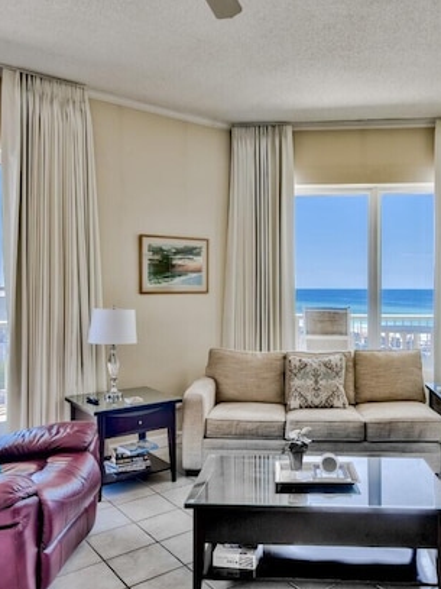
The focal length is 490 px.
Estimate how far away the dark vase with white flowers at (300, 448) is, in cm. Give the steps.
Edges: (298, 428), (299, 470)
True size ≈ 21.4 cm
Apparent size = √((299 - 298)² + (470 - 428)²) = 42 px
Depth = focal length × true size / apparent size = 490 × 21.4 / 42 = 249.7 cm
